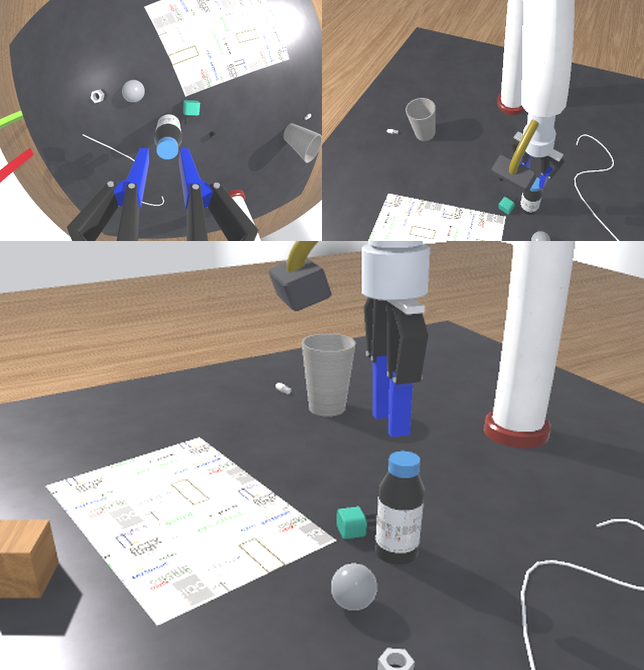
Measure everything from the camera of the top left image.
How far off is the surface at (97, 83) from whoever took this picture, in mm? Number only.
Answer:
273
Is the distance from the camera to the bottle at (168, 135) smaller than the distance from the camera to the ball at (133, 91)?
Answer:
yep
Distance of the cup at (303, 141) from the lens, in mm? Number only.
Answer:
195
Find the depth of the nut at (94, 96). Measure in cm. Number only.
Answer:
27.7
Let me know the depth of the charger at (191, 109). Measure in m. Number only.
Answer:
0.253
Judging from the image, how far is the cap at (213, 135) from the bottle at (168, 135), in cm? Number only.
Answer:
12.7
